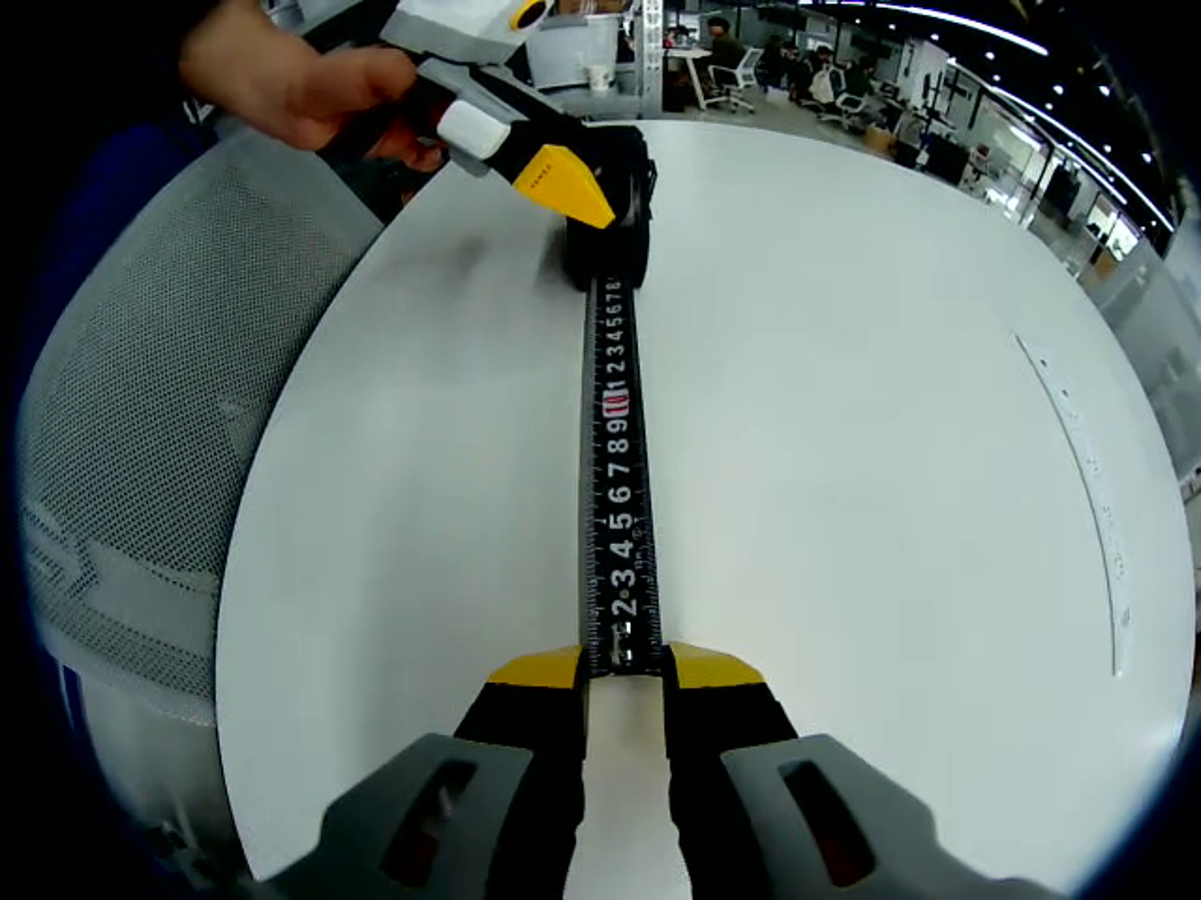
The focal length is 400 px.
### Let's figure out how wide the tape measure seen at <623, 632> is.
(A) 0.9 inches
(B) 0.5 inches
(A) 0.9 inches

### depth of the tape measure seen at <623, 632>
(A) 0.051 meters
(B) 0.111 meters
(B) 0.111 meters

